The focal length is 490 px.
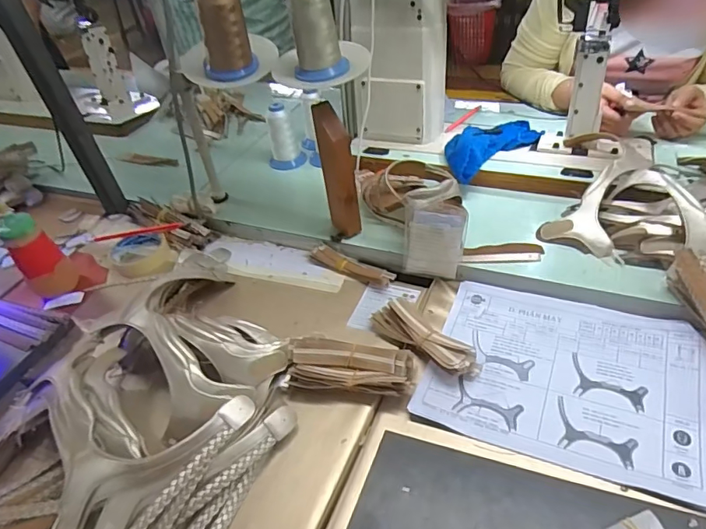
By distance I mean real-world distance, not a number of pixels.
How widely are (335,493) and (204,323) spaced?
0.862ft

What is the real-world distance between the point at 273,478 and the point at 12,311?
0.500 metres

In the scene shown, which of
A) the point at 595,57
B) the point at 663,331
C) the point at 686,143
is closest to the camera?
the point at 663,331

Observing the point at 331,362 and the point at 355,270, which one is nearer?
the point at 331,362

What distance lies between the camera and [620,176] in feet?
2.226

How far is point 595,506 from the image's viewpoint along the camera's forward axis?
41.6 centimetres

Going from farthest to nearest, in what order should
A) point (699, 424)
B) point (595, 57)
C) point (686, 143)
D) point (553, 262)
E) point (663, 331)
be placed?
point (686, 143), point (595, 57), point (553, 262), point (663, 331), point (699, 424)

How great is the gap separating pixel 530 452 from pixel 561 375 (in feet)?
0.330

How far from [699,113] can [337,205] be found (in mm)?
640

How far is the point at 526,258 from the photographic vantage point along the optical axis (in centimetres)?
64.3

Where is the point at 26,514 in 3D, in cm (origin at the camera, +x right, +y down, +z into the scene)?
(-31.2, 24.0, 48.8)

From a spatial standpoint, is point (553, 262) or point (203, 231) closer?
point (553, 262)

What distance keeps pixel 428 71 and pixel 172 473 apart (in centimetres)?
69.1

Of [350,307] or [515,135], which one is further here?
[515,135]

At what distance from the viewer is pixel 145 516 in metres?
0.448

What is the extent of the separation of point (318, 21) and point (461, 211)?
0.932ft

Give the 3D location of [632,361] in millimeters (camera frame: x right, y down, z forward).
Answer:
(317, 110, 530)

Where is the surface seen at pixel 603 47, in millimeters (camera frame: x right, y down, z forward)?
(374, -324, 700)

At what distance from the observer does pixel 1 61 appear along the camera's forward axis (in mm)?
1256

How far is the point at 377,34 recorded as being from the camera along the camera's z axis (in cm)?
79.0

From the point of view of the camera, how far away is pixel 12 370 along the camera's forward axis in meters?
0.639

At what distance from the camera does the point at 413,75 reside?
31.95 inches

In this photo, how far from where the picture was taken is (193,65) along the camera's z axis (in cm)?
66.8
